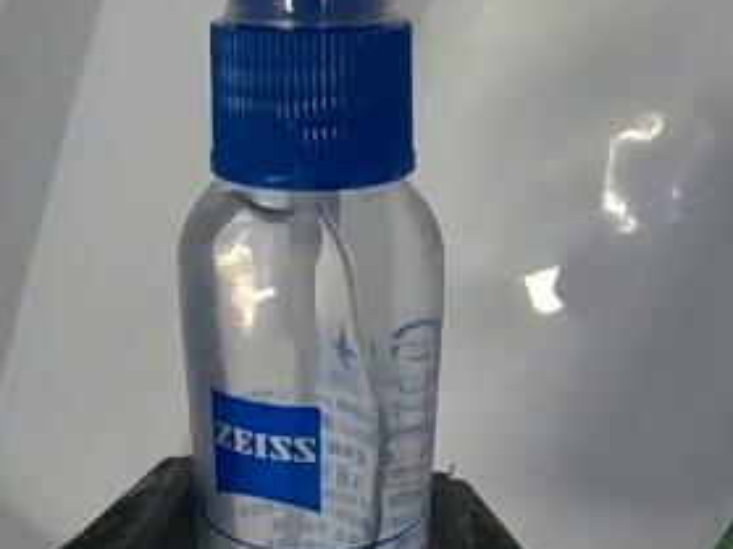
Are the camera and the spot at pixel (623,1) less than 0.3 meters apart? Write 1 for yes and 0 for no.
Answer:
1
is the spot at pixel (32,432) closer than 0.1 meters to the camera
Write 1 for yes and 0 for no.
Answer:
0
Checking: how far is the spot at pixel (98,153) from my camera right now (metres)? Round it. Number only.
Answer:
0.26
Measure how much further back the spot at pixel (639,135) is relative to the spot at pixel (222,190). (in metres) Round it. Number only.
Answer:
0.09
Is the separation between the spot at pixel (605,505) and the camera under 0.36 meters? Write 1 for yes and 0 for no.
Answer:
1
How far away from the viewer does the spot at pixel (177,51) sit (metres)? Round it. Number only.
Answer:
0.24
